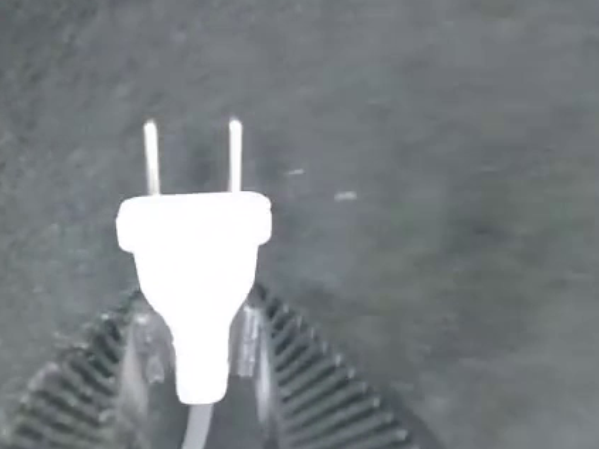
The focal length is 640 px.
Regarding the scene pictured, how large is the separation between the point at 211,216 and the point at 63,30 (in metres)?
0.041

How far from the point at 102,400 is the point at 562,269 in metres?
0.099

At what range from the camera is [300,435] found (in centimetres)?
9.0

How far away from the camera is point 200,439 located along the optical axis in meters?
0.142

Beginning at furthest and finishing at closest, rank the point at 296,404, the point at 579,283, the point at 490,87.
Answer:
the point at 579,283
the point at 490,87
the point at 296,404

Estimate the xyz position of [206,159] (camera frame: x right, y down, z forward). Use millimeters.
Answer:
(-17, -12, 119)

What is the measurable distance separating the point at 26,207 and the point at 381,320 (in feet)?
0.248

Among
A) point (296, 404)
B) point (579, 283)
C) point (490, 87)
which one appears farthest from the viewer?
point (579, 283)

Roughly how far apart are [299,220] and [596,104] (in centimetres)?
6.1

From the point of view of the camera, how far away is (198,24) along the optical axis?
11.0 centimetres

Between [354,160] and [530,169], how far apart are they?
3.6 cm

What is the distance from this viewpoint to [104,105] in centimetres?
11.2

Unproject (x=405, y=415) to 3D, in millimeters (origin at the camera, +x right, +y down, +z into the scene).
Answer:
(15, 27, 94)

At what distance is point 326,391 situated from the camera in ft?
0.320

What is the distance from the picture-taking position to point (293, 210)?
12.6 cm

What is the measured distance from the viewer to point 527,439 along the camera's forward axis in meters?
0.158

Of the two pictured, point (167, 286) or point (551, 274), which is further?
point (551, 274)

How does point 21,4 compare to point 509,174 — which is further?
point 509,174

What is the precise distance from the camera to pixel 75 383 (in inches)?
3.70

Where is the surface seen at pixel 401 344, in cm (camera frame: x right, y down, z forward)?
(2.2, 2.6, 14.2)

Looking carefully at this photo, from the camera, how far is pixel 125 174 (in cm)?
11.7

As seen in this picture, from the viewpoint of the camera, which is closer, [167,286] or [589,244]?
[167,286]

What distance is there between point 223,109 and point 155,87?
0.50 inches
